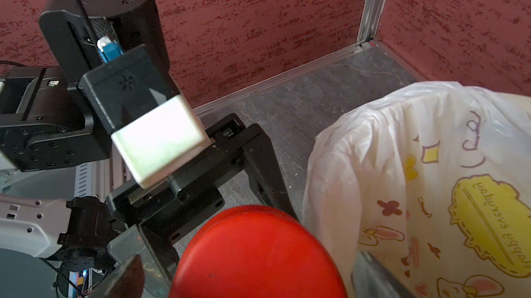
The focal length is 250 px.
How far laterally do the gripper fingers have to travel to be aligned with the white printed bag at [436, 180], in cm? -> 18.3 cm right
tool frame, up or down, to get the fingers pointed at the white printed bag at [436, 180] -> down
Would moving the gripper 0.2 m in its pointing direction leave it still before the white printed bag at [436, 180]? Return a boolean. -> false
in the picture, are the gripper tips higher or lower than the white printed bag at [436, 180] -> lower
